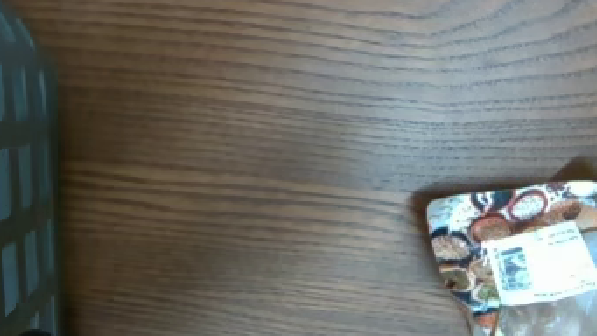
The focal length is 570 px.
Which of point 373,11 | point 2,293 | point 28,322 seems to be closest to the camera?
point 2,293

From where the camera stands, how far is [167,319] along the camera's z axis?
328mm

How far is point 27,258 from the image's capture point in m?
0.26

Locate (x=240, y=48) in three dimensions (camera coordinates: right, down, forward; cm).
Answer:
(-3.1, -6.5, 31.2)

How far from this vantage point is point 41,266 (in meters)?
0.28

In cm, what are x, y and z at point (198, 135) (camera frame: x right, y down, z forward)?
(-5.4, -1.8, 31.7)

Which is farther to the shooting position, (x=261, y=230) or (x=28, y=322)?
(x=261, y=230)

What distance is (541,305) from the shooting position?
0.29 metres

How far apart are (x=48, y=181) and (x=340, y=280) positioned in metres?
0.16

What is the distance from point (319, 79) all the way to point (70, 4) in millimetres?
139

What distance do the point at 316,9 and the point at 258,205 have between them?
11.2 centimetres

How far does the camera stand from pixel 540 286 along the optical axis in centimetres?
28.1

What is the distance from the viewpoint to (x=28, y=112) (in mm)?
267

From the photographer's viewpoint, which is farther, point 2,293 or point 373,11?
point 373,11

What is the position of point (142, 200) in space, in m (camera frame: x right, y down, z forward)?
(-0.085, 0.018, 0.322)

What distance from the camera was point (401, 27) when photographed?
12.15 inches

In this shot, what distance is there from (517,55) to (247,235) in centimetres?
18.2

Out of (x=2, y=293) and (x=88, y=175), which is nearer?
(x=2, y=293)

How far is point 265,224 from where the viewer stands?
32.1cm

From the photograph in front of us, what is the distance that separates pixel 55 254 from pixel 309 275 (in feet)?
0.44

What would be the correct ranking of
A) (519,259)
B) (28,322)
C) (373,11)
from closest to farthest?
1. (28,322)
2. (519,259)
3. (373,11)

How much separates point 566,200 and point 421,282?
9.2cm

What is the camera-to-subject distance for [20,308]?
0.810ft
